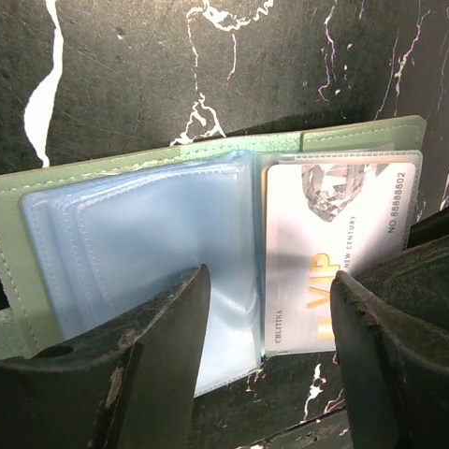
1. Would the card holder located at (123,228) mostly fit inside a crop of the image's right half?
No
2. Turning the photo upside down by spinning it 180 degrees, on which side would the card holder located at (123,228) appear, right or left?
Right
